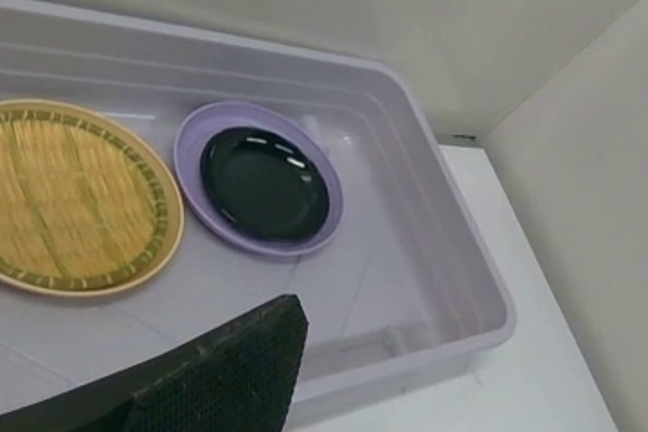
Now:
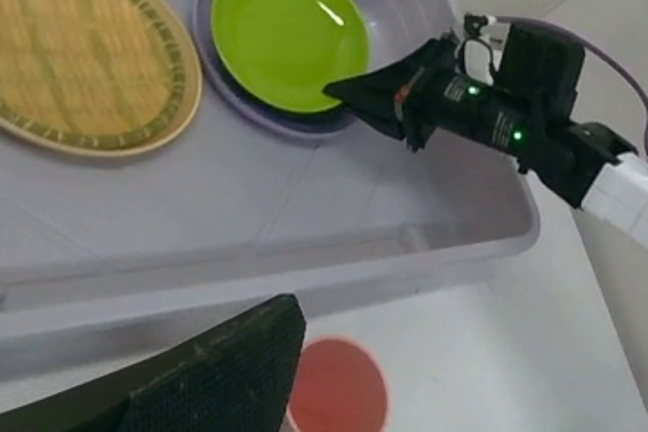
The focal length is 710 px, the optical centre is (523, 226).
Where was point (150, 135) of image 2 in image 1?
[136, 271]
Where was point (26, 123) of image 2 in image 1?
[19, 274]
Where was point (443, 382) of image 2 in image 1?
out of view
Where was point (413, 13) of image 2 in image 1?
[381, 122]
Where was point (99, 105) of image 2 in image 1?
[88, 248]
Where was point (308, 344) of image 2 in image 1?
out of view
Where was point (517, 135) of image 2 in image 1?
moved
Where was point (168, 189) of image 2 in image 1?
[155, 319]
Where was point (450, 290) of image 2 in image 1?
[436, 387]
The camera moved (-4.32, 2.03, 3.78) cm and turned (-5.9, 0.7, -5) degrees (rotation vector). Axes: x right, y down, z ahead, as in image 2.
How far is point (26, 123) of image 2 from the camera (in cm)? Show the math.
In image 1: (19, 274)
Lens distortion: too large to triangulate
Depth by eye: about 50.8 cm
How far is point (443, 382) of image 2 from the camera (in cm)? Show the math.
In image 1: out of view, so can't triangulate
Depth by eye: about 74.2 cm
